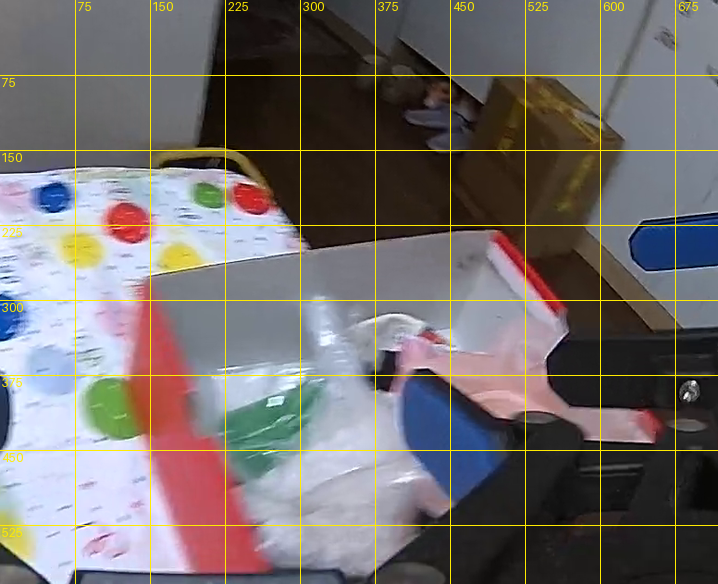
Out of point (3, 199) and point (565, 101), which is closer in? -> Point (3, 199).
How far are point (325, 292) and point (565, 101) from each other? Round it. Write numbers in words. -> One hundred sixty-three centimetres.
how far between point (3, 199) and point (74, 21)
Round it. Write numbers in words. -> Seventy-four centimetres.
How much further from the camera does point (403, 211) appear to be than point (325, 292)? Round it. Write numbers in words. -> One hundred fifty-two centimetres.
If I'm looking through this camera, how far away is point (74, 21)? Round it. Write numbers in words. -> One hundred ten centimetres.
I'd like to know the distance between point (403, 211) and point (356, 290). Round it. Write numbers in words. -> One hundred fifty-three centimetres.
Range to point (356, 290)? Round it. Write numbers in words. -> Forty-seven centimetres.
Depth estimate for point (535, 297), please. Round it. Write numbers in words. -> Forty-seven centimetres.
